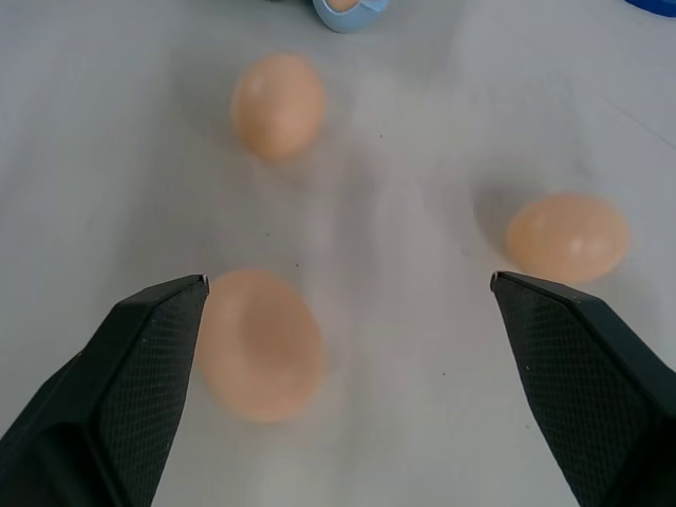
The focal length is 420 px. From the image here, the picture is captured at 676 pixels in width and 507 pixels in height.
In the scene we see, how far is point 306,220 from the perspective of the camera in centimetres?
18.8

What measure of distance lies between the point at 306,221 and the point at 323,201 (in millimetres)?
14

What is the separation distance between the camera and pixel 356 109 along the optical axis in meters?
0.222

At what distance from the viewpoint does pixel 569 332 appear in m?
0.072

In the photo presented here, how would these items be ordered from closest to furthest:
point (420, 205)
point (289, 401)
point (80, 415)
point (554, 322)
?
point (80, 415)
point (554, 322)
point (289, 401)
point (420, 205)

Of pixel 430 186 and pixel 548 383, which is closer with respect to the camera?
pixel 548 383

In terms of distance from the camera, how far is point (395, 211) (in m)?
0.197

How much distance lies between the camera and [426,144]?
220 mm

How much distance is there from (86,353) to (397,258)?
0.457ft

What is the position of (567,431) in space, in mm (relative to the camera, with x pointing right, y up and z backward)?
(41, -31, -72)

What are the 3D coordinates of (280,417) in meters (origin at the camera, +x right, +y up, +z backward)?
(-0.017, -0.056, -0.142)

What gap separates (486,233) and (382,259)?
5.4 centimetres

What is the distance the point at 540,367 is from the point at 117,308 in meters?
0.080

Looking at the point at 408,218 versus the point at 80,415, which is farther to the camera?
the point at 408,218

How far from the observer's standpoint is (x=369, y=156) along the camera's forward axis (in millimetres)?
209

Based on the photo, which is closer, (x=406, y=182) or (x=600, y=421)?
(x=600, y=421)

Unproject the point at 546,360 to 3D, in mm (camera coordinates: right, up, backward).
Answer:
(41, -21, -79)

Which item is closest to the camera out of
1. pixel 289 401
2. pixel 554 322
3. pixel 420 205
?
pixel 554 322

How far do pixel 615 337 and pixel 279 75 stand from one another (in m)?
0.160

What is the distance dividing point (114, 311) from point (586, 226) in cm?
17.8

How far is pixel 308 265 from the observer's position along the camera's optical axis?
6.94 inches

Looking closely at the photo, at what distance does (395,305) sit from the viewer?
173mm

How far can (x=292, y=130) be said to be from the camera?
0.615ft
